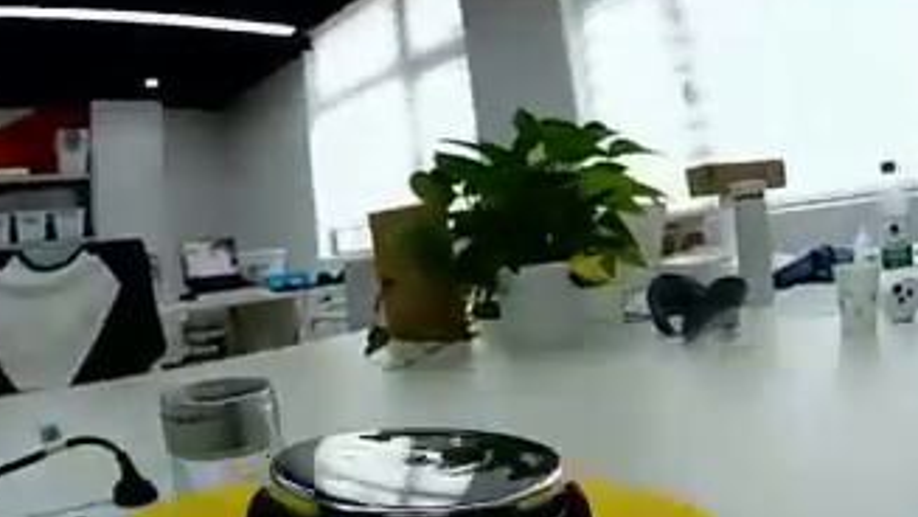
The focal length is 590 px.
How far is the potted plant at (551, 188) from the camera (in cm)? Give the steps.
Real size ≈ 32.3 cm
Edges: (467, 290), (604, 127)
Size in pixels = √((604 - 467)² + (290 - 127)²) = 213 px
Depth = focal length · real size / size in pixels = 590 · 32.3 / 213 = 89.5 cm
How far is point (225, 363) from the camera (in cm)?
101.0
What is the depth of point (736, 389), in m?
0.504
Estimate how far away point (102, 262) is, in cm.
101.6
